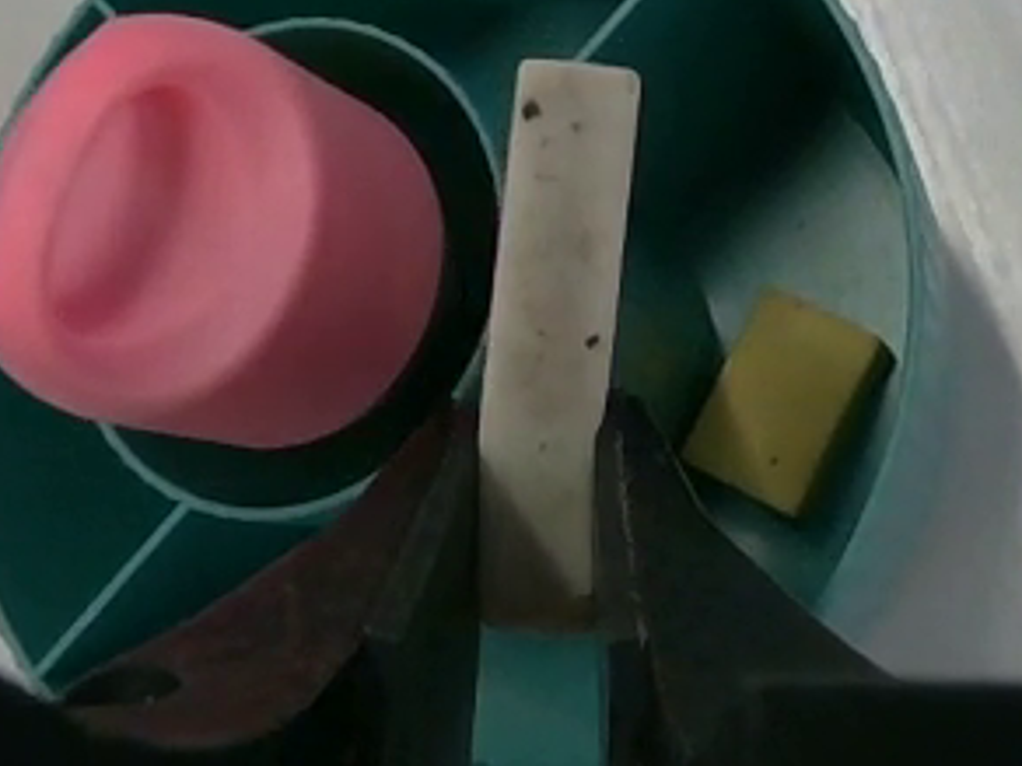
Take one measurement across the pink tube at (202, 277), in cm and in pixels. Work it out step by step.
Physical size ≈ 3.9 cm
Opposite edges: (168, 431), (255, 42)
Size in pixels = √((255 − 168)² + (431 − 42)²) = 399 px
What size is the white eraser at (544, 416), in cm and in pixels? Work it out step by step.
Physical size ≈ 5.4 cm
Opposite edges: (525, 628), (577, 63)
Size in pixels = √((577 − 525)² + (628 − 63)²) = 567 px
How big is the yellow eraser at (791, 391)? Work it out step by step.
Physical size ≈ 3.2 cm
Opposite edges: (740, 492), (831, 315)
Size in pixels = √((831 − 740)² + (492 − 315)²) = 199 px
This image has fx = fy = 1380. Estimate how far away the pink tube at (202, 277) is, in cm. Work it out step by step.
Depth = focal length × physical size / size in pixels = 1380 × 3.9 / 399 = 13.5 cm
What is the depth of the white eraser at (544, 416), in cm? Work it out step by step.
Depth = focal length × physical size / size in pixels = 1380 × 5.4 / 567 = 13.1 cm
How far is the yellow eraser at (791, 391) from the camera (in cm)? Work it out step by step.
Depth = focal length × physical size / size in pixels = 1380 × 3.2 / 199 = 22.2 cm
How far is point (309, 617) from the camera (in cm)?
8.5
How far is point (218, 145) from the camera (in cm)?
13.0
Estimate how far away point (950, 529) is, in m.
0.247
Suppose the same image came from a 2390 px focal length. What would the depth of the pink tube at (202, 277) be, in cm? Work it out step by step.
Depth = focal length × physical size / size in pixels = 2390 × 3.9 / 399 = 23.4 cm
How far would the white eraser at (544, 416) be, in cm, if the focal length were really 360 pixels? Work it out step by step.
Depth = focal length × physical size / size in pixels = 360 × 5.4 / 567 = 3.4 cm
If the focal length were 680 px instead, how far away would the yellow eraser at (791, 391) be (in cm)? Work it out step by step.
Depth = focal length × physical size / size in pixels = 680 × 3.2 / 199 = 10.9 cm
